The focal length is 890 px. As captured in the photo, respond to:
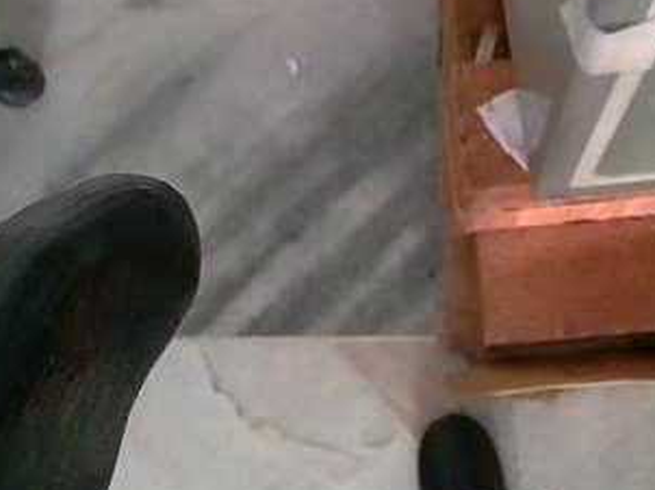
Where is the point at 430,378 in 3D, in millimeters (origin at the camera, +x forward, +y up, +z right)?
(721, -107, 84)

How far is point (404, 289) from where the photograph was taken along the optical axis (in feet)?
2.421

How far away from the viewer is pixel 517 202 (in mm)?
589

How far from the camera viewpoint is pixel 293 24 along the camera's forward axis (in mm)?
797

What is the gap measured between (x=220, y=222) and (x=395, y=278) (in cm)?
15.9

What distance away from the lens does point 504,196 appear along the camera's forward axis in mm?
571

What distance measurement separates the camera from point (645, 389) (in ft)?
2.280

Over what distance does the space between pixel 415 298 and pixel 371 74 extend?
203 millimetres

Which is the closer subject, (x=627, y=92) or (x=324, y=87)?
(x=627, y=92)

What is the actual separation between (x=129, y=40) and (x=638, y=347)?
519 mm

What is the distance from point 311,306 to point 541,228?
0.670 feet

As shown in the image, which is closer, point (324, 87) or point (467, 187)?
point (467, 187)

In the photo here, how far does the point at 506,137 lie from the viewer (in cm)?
54.8

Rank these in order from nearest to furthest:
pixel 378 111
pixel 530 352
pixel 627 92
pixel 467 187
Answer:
1. pixel 627 92
2. pixel 467 187
3. pixel 530 352
4. pixel 378 111

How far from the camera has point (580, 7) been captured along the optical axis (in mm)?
310

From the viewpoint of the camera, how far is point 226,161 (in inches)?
30.70

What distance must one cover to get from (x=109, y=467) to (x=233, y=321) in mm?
667

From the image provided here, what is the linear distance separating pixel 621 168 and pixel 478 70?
13.6 cm

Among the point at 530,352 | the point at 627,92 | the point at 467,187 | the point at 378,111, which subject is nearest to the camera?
the point at 627,92

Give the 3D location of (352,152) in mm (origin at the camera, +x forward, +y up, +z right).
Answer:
(767, 81, 22)

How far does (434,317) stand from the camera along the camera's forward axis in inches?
28.71

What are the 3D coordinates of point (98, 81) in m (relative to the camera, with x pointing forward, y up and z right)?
(0.811, 0.150, -0.207)
